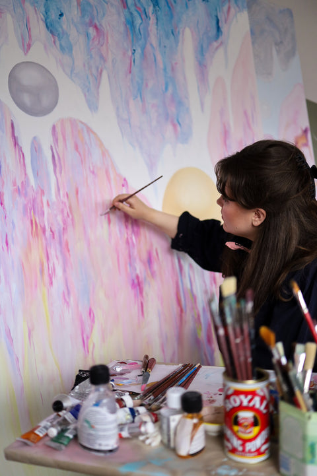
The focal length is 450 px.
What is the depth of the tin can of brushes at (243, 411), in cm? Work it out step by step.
Edge pixels: (256, 371), (257, 463)
Real span across the line of sight ≈ 13.5 cm
Span in pixels = sqrt((257 - 256)^2 + (463 - 371)^2) = 92 px
Distance from the camera = focal length * real span / span in pixels = 450 * 13.5 / 92 = 66.0 cm
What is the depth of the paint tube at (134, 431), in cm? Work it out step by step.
Edge pixels: (119, 432), (154, 427)
Real span across the line of sight ≈ 6.1 cm
Span in pixels = sqrt((154 - 119)^2 + (432 - 427)^2) = 35 px
Distance from the camera = focal length * real span / span in pixels = 450 * 6.1 / 35 = 78.4 cm
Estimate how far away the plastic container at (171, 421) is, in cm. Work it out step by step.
Edge pixels: (178, 386), (164, 444)
Real span across the line of sight ≈ 9.3 cm
Span in pixels = sqrt((178 - 164)^2 + (444 - 386)^2) = 60 px
Distance from the camera = focal length * real span / span in pixels = 450 * 9.3 / 60 = 69.8 cm
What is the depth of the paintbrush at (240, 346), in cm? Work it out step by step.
Edge pixels: (236, 303), (245, 380)
Real span across the line of sight ≈ 11.2 cm
Span in pixels = sqrt((245 - 236)^2 + (380 - 303)^2) = 78 px
Distance from the camera = focal length * real span / span in pixels = 450 * 11.2 / 78 = 64.6 cm
